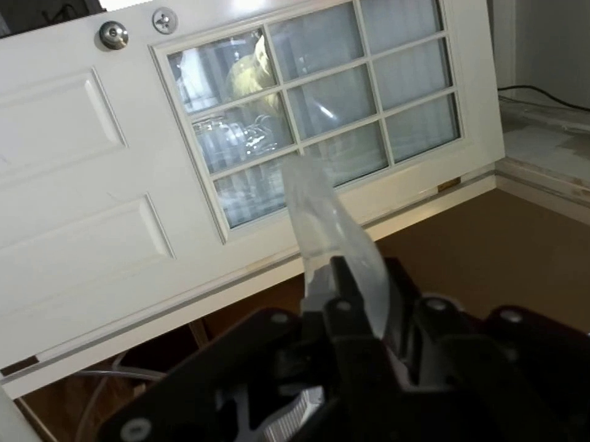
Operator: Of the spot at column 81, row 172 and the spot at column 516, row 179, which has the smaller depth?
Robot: the spot at column 81, row 172
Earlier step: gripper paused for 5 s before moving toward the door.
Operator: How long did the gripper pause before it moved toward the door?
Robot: It paused for 5 s.
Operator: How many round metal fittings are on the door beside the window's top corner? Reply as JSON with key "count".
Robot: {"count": 2}
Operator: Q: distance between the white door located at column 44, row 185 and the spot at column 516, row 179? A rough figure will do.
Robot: about 1.6 m
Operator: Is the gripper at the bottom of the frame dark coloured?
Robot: Yes, the gripper is black.
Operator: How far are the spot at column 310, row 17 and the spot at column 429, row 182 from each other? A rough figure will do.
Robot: about 0.7 m
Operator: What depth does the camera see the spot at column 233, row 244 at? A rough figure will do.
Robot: about 1.5 m
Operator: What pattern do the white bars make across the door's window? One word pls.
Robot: Grid
